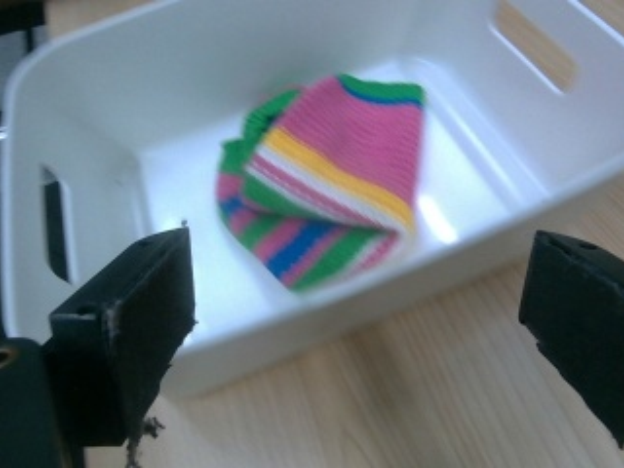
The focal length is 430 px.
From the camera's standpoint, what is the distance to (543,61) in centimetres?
31.4

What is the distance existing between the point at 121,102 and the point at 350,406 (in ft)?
0.761

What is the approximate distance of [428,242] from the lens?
25.2 cm

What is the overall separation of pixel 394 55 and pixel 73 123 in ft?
0.756

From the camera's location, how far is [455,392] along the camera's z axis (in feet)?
0.690

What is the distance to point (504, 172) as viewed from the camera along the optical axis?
26.9cm

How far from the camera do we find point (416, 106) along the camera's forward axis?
0.940 feet

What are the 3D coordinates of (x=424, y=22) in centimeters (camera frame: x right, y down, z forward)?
(8.1, -15.2, 30.2)

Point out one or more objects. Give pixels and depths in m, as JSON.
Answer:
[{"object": "white plastic bin", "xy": [587, 147], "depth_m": 0.232}, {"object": "folded striped knit cloth", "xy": [332, 180], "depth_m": 0.243}]

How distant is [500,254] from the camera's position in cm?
21.4

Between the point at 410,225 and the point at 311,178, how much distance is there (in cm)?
6.6

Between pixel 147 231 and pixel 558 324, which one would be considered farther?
pixel 147 231

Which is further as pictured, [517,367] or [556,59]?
[556,59]

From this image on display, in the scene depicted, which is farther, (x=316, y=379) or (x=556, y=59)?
(x=556, y=59)

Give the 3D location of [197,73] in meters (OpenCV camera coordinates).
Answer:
(-0.075, -0.106, 0.279)

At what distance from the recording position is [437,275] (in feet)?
0.658

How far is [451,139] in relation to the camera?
287 mm

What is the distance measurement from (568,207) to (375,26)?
0.185 metres
